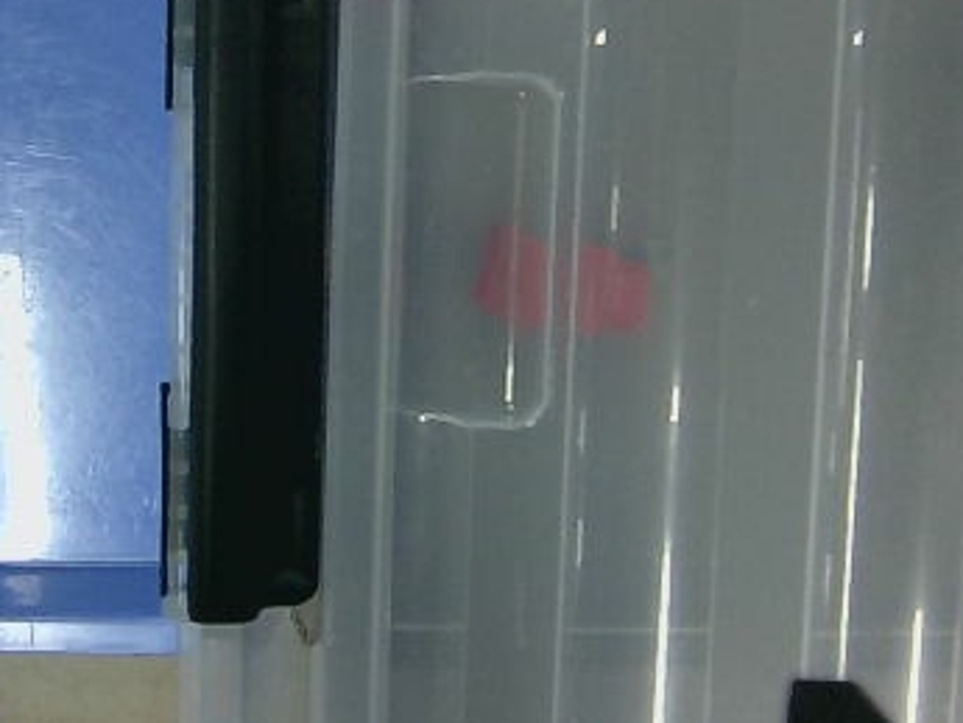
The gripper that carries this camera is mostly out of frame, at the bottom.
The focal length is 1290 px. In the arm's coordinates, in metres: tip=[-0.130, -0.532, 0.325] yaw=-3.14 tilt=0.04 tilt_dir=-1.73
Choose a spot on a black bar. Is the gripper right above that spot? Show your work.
Black bar: pixel (249, 241)
Where the gripper would land: (326, 325)
Gap right in the image ≈ -0.023 m
Gap up in the image ≈ 0.044 m
Image right, in the arm's axes = (cos(yaw), sin(yaw)) = (cos(-3.14), sin(-3.14)) = (-1.000, -0.002)
Image up, in the arm's axes = (-sin(yaw), cos(yaw)) = (0.002, -1.000)
Move = gap right × image right + gap up × image up = -0.023 × (-1.000, -0.002) + 0.044 × (0.002, -1.000) = (0.023, -0.044) m
Goal = tip + move = (-0.130, -0.532) + (0.023, -0.044) = (-0.107, -0.576) m
Length of the move = √(0.023² + (-0.044)²) = 0.050 m
Lined up (within 0.02 m)? 0.050 ≥ 0.02, so no
